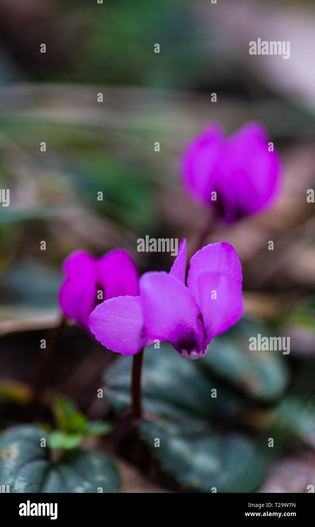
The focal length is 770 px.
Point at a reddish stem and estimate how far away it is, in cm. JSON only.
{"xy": [44, 368], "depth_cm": 13.9}
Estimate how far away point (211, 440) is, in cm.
13.6
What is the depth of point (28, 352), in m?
0.162
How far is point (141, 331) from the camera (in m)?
0.110
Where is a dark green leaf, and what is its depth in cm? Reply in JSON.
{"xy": [168, 386], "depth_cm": 13.9}
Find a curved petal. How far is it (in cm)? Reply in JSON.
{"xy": [252, 170], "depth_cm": 15.0}
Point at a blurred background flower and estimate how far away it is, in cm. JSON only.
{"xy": [232, 171], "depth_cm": 15.0}
